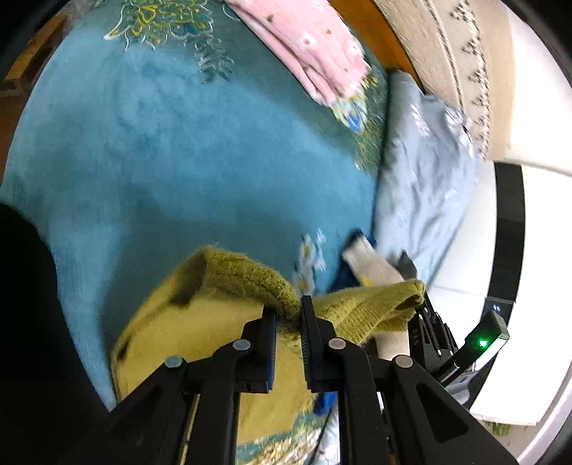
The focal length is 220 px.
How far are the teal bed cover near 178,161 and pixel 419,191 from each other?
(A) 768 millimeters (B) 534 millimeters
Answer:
A
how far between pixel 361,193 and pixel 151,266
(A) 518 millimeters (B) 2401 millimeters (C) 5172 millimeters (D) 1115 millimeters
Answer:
A
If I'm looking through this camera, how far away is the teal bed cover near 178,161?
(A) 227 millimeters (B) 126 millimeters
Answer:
A
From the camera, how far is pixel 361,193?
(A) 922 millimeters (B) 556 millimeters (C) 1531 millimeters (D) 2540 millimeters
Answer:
B
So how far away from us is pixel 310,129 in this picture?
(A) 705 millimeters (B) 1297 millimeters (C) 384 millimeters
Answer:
C
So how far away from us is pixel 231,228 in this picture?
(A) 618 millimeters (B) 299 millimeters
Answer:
B
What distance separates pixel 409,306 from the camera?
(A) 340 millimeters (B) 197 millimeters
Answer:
B
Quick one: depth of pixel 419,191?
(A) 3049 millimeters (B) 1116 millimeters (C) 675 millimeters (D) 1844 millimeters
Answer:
C
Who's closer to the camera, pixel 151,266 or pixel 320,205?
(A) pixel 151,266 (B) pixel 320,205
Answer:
A
